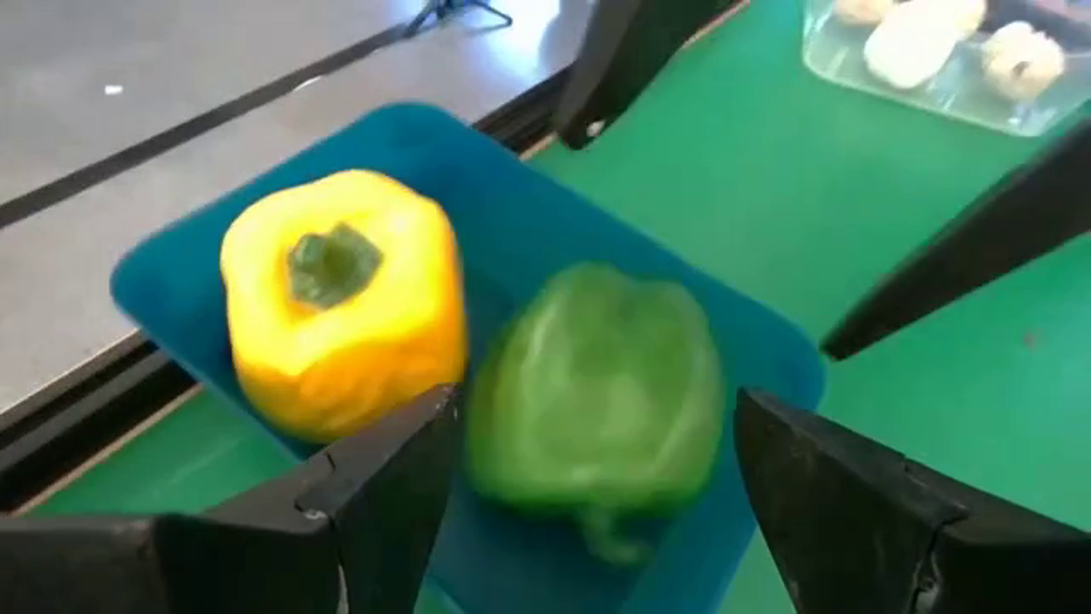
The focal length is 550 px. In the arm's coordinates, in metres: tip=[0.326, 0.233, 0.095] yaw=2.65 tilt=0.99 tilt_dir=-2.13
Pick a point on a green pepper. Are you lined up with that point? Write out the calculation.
Green pepper: at (595, 410)
Going straight down, the gripper lands at: (571, 482)
Gap right in the image: about 0.007 m
Gap up in the image: about 0.019 m
Image right, in the arm's axes = (cos(yaw), sin(yaw)) = (cos(2.65), sin(2.65)) = (-0.882, 0.472)
Image up, in the arm's axes = (-sin(yaw), cos(yaw)) = (-0.472, -0.882)
Move = gap right * image right + gap up * image up = 0.007 * (-0.882, 0.472) + 0.019 * (-0.472, -0.882) = (-0.015, -0.013) m
New position = tip + move = (0.326, 0.233) + (-0.015, -0.013) = (0.311, 0.220) m
Distance to move = sqrt((-0.015)^2 + (-0.013)^2) = 0.01985 m
Lined up (within 0.02 m)? 0.01985 < 0.02, so yes
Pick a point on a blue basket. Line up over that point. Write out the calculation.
Blue basket: at (510, 203)
Going straight down, the gripper lands at: (571, 482)
Gap right in the image: about -0.021 m
Gap up in the image: about 0.115 m
Image right, in the arm's axes = (cos(yaw), sin(yaw)) = (cos(2.65), sin(2.65)) = (-0.882, 0.472)
Image up, in the arm's axes = (-sin(yaw), cos(yaw)) = (-0.472, -0.882)
Move = gap right * image right + gap up * image up = -0.021 * (-0.882, 0.472) + 0.115 * (-0.472, -0.882) = (-0.036, -0.111) m
New position = tip + move = (0.326, 0.233) + (-0.036, -0.111) = (0.290, 0.122) m
Distance to move = sqrt((-0.036)^2 + (-0.111)^2) = 0.117 m
Lined up before moving (within 0.02 m)? 0.117 >= 0.02, so no
